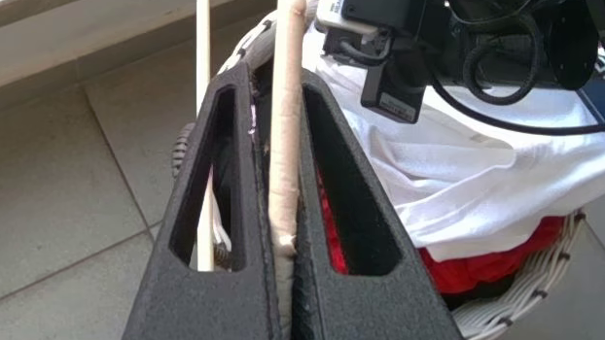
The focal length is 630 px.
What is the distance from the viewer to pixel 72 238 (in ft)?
2.717

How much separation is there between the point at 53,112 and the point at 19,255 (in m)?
0.205

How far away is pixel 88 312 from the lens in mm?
810

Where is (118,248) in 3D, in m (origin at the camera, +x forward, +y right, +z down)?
(0.843, -0.249, 0.105)

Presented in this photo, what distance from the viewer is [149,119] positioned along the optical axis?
35.59 inches

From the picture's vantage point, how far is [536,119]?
54.7cm

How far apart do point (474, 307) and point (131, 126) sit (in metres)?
0.513

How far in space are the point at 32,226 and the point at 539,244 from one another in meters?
0.604

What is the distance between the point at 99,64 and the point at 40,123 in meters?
0.119

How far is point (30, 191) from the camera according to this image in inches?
32.56

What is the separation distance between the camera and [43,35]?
2.412ft

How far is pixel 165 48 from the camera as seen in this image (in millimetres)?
936

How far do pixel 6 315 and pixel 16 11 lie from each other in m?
0.390

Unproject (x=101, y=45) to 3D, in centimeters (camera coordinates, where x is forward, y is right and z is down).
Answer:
(83.3, -27.6, -17.1)

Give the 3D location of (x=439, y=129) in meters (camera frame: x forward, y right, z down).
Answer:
(0.508, 0.102, -0.032)

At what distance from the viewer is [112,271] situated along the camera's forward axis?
2.733 feet

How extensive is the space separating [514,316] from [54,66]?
0.615 meters

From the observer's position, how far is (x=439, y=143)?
0.511 meters
